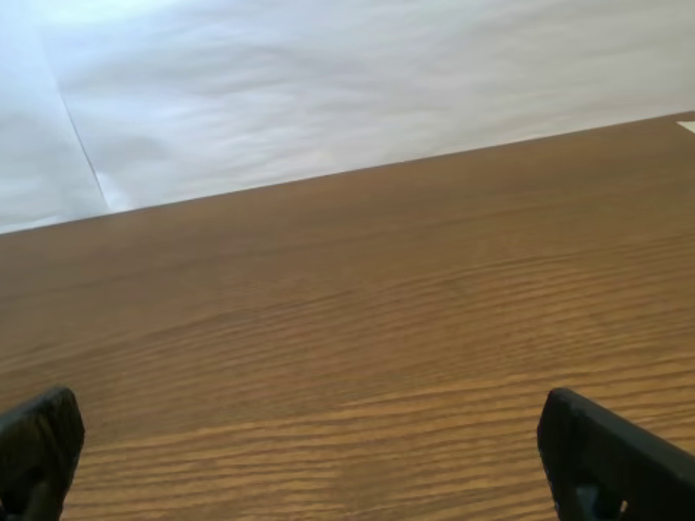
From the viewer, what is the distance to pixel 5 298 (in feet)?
1.54

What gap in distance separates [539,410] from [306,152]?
431 mm

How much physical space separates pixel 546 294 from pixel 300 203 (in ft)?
0.99

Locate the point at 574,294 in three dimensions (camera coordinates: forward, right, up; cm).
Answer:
(39.0, 17.9, -2.7)

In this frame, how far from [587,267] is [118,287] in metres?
0.44

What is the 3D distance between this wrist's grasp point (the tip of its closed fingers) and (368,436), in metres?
0.21

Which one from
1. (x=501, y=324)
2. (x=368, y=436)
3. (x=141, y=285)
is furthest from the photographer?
(x=141, y=285)

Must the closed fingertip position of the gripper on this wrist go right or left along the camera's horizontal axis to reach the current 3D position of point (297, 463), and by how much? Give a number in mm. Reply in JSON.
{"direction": "left", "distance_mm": 23}

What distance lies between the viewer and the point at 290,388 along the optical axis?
33.4 cm

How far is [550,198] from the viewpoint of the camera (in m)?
0.52

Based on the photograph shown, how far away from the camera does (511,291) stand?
401mm

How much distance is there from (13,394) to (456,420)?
33.6 centimetres

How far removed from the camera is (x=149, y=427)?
31.4cm

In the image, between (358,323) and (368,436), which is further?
(358,323)

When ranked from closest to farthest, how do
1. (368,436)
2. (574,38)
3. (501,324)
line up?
(368,436), (501,324), (574,38)

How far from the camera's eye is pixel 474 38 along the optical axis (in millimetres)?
574

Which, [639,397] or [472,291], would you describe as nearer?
[639,397]

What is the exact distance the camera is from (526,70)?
607mm

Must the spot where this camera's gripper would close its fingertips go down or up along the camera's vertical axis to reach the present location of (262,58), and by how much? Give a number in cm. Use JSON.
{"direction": "up", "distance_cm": 26.7}

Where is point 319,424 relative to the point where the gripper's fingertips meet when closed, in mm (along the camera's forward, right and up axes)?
(207, -11, -75)

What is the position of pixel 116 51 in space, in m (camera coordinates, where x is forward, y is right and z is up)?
(0.516, -0.261, 0.237)

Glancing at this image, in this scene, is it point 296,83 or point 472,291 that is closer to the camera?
point 472,291

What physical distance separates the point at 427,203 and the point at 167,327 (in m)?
0.31

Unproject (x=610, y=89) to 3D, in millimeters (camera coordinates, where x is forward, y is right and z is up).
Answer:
(640, 338, 222)

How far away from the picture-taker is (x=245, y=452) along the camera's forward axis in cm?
29.2

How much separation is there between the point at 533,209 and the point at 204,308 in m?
0.35

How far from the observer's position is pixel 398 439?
0.29m
